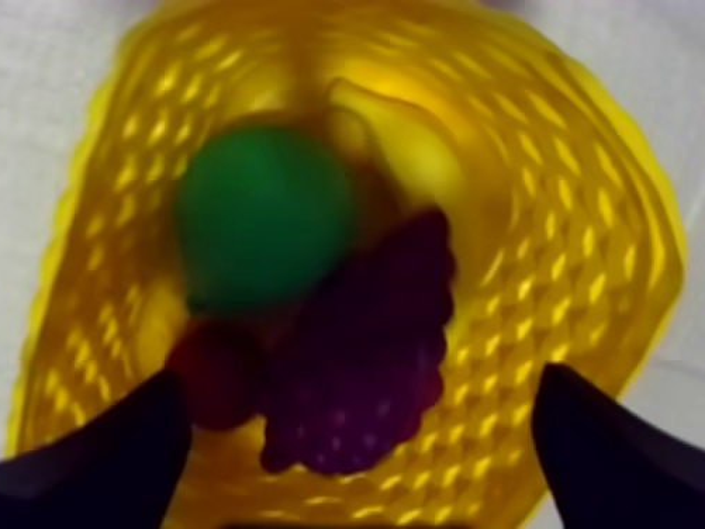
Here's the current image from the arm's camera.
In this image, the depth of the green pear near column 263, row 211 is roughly 0.174 metres.
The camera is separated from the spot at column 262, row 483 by 0.232 metres.
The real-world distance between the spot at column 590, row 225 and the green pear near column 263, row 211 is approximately 0.119 metres.
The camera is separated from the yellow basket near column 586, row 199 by 0.186 metres.
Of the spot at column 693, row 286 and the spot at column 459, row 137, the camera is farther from the spot at column 693, row 286.
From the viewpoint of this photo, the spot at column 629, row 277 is 0.175 metres away.
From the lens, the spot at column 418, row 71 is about 0.191 metres away.
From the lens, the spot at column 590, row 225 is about 0.191 metres away.
